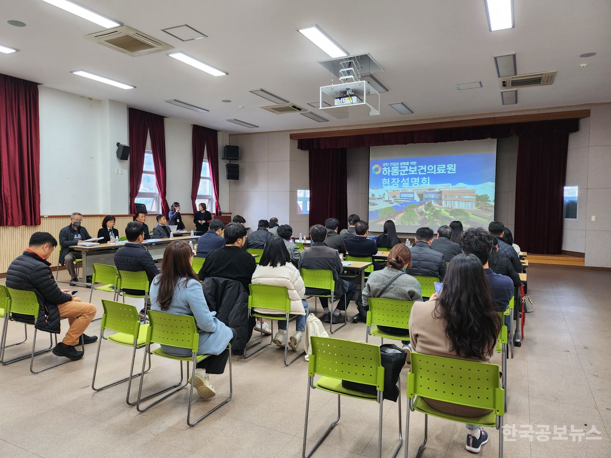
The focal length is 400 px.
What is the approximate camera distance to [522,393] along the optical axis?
10.5ft

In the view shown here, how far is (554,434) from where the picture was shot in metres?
2.62

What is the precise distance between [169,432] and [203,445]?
293 mm

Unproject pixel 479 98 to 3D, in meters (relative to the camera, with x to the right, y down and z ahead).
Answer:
(3.68, -2.76, 8.41)

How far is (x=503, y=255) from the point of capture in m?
4.01

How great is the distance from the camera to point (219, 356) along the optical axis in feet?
9.91

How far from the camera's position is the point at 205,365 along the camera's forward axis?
3023mm

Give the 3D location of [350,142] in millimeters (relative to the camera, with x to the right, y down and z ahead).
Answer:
(1301, -2517, 11570)

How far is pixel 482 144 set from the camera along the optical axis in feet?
33.7

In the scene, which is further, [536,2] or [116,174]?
[116,174]

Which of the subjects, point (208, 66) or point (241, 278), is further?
point (208, 66)

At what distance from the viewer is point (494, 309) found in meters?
2.12

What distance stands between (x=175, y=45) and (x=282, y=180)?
6.69 metres

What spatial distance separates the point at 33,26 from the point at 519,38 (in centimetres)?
646

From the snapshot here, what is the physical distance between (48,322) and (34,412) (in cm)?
89

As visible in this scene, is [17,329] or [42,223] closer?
[17,329]

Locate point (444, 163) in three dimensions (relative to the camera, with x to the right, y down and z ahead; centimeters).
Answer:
(376, -176, 1073)

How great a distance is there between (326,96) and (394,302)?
6.25 m

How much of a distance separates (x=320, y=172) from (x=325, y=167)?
0.23 m

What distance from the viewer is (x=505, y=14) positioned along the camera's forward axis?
185 inches

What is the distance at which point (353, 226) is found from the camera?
279 inches

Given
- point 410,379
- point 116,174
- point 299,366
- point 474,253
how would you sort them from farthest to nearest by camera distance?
point 116,174 → point 299,366 → point 474,253 → point 410,379

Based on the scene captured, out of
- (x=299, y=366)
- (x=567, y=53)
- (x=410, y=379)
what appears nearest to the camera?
(x=410, y=379)
